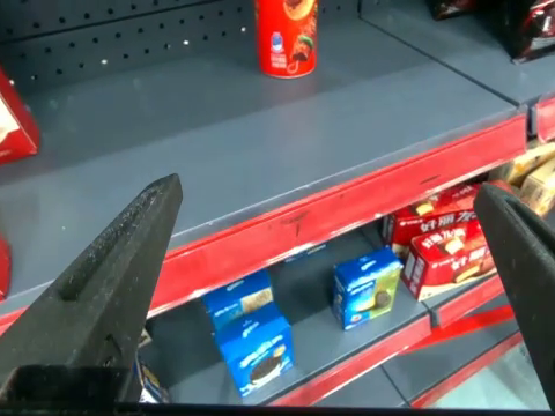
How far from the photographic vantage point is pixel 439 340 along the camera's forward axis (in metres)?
1.019

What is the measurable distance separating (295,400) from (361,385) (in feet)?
1.366

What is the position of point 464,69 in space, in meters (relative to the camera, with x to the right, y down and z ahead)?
(0.211, -0.155, 0.420)

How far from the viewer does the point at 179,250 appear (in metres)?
0.263

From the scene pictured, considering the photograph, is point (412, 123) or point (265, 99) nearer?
point (412, 123)

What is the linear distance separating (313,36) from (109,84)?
0.231 m

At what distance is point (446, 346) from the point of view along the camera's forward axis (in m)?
1.014

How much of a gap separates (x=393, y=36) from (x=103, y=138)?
378 mm

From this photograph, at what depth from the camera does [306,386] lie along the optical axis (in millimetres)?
597

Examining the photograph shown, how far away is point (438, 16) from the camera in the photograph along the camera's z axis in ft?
1.726

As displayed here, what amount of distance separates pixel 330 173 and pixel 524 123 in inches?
8.45

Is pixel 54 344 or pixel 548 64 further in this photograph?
pixel 548 64

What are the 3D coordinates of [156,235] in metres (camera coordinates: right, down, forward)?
(-0.035, 0.008, 0.112)

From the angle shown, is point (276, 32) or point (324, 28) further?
point (324, 28)

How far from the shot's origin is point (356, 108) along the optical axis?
1.227 feet

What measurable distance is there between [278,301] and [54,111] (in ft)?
1.501

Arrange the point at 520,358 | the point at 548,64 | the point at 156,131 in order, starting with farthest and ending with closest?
the point at 520,358 > the point at 548,64 > the point at 156,131

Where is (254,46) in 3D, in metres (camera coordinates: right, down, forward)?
(-0.027, -0.203, 0.486)

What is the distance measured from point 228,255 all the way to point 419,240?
1.503 feet

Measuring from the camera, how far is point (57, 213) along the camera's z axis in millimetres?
294

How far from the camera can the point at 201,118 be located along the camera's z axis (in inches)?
14.82

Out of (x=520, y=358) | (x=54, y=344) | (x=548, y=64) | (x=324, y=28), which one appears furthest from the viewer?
(x=520, y=358)

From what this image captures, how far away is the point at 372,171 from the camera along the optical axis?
0.311 meters
